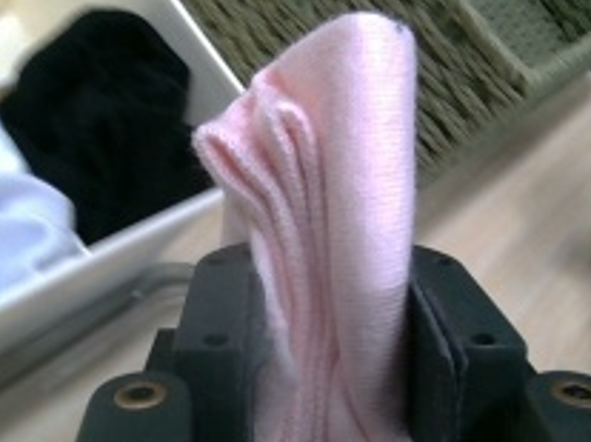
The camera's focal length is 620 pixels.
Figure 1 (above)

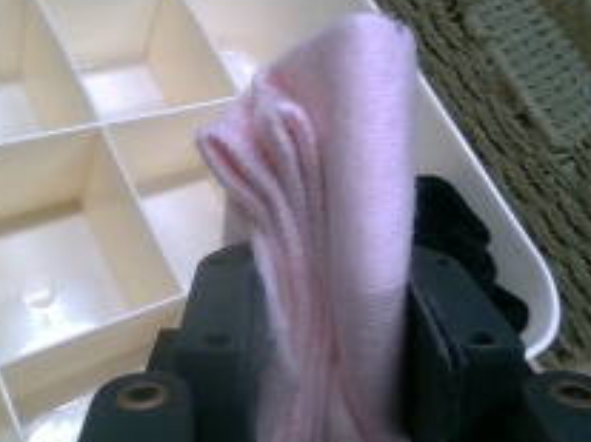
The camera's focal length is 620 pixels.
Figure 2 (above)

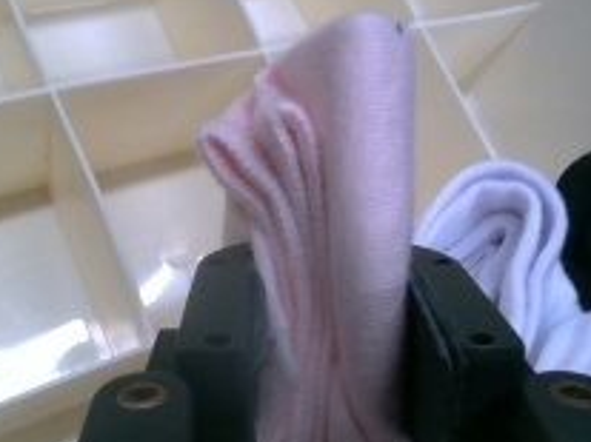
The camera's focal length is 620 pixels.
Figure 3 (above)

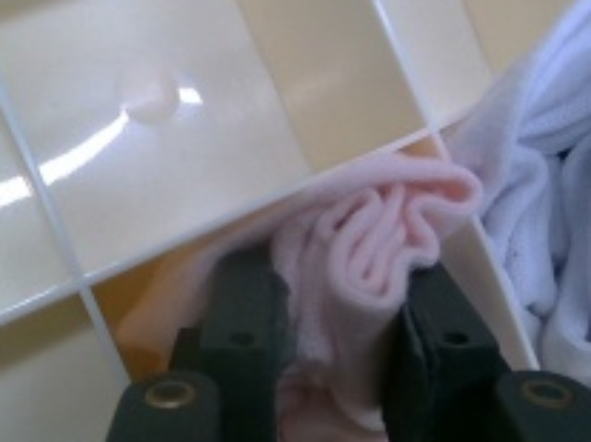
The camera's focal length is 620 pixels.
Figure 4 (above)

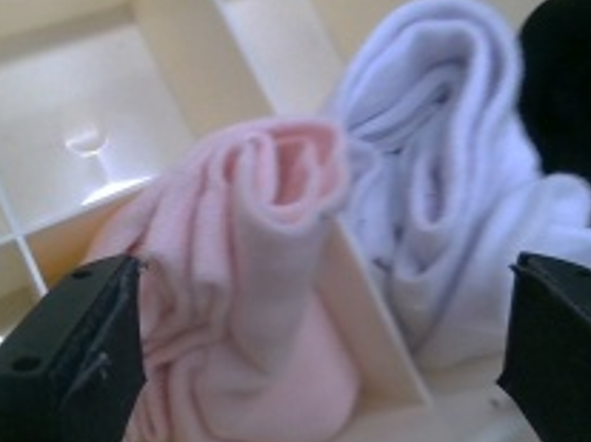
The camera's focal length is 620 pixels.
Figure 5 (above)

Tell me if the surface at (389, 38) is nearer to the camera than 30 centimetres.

Yes

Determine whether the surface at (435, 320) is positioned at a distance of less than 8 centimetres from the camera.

No

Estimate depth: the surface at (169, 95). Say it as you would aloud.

Seventeen centimetres

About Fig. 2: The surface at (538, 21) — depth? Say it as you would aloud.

Forty-seven centimetres

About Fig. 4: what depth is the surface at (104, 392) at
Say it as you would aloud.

Twelve centimetres

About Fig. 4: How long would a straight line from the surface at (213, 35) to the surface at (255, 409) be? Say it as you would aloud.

Nine centimetres

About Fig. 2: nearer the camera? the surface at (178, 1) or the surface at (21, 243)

The surface at (21, 243)

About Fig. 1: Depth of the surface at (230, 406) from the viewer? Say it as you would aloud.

Seven centimetres

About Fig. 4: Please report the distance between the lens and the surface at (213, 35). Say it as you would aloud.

Fourteen centimetres

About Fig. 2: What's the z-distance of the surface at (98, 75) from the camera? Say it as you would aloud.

Twenty-six centimetres

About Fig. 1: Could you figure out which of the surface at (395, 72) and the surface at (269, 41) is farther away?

The surface at (269, 41)

